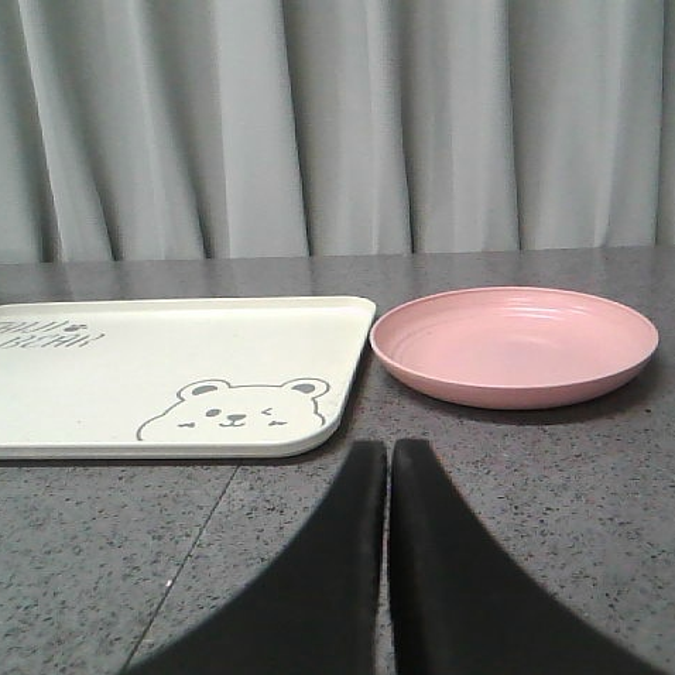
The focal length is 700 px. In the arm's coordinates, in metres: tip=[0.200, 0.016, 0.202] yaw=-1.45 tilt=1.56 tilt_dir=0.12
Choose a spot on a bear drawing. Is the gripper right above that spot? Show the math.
Bear drawing: pixel (213, 410)
Spot straight below the gripper: below the picture
Gap right in the picture ≈ -0.120 m
Gap up in the picture ≈ 0.302 m
Picture right, in the arm's axes = (cos(yaw), sin(yaw)) = (cos(-1.45), sin(-1.45)) = (0.121, -0.993)
Picture up, in the arm's axes = (-sin(yaw), cos(yaw)) = (0.993, 0.121)
Move = gap right · picture right + gap up · picture up = -0.120 · (0.121, -0.993) + 0.302 · (0.993, 0.121) = (0.285, 0.156) m
Target = tip + move = (0.200, 0.016) + (0.285, 0.156) = (0.485, 0.172) m
Length of the move = √(0.285² + 0.156²) = 0.325 m
Lined up (within 0.02 m)? 0.325 ≥ 0.02, so no
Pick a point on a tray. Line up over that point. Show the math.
Tray: pixel (163, 377)
Spot straight below the gripper: below the picture
Gap right in the picture ≈ -0.170 m
Gap up in the picture ≈ 0.359 m
Picture right, in the arm's axes = (cos(yaw), sin(yaw)) = (cos(-1.45), sin(-1.45)) = (0.121, -0.993)
Picture up, in the arm's axes = (-sin(yaw), cos(yaw)) = (0.993, 0.121)
Move = gap right · picture right + gap up · picture up = -0.170 · (0.121, -0.993) + 0.359 · (0.993, 0.121) = (0.336, 0.212) m
Target = tip + move = (0.200, 0.016) + (0.336, 0.212) = (0.536, 0.228) m
Length of the move = √(0.336² + 0.212²) = 0.397 m
Lined up already (within 0.02 m)? 0.397 ≥ 0.02, so no
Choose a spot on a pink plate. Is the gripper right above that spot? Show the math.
Pink plate: pixel (483, 346)
Spot straight below the gripper: below the picture
Gap right in the picture ≈ 0.066 m
Gap up in the picture ≈ 0.380 m
Picture right, in the arm's axes = (cos(yaw), sin(yaw)) = (cos(-1.45), sin(-1.45)) = (0.121, -0.993)
Picture up, in the arm's axes = (-sin(yaw), cos(yaw)) = (0.993, 0.121)
Move = gap right · picture right + gap up · picture up = 0.066 · (0.121, -0.993) + 0.380 · (0.993, 0.121) = (0.385, -0.020) m
Target = tip + move = (0.200, 0.016) + (0.385, -0.020) = (0.585, -0.004) m
Length of the move = √(0.385² + (-0.020)²) = 0.386 m
Lined up (within 0.02 m)? 0.386 ≥ 0.02, so no
